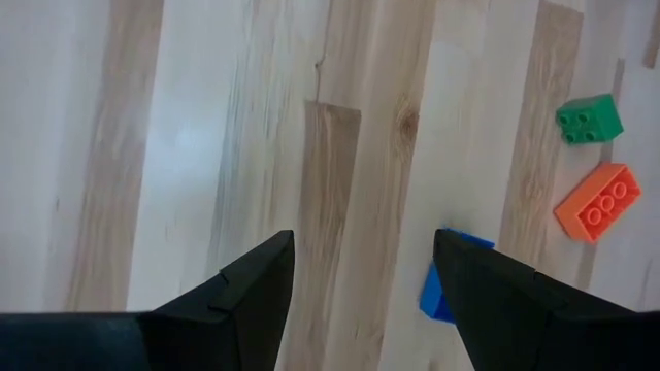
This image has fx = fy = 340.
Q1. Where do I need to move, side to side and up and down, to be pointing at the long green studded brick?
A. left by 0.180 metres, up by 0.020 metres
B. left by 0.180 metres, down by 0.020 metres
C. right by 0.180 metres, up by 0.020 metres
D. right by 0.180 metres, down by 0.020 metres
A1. C.

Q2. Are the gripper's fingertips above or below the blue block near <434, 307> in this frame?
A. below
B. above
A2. B.

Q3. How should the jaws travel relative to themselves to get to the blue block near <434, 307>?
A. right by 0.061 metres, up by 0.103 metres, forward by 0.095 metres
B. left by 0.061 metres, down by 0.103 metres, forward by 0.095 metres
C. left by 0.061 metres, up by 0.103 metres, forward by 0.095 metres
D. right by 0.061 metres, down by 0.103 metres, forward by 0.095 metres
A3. D.

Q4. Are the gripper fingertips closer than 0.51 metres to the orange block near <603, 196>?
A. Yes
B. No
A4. A.

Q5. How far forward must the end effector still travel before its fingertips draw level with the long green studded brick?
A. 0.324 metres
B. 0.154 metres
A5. B.

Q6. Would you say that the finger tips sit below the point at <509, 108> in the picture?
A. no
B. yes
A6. B.

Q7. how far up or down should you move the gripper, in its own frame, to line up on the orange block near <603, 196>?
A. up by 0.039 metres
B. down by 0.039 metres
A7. B.

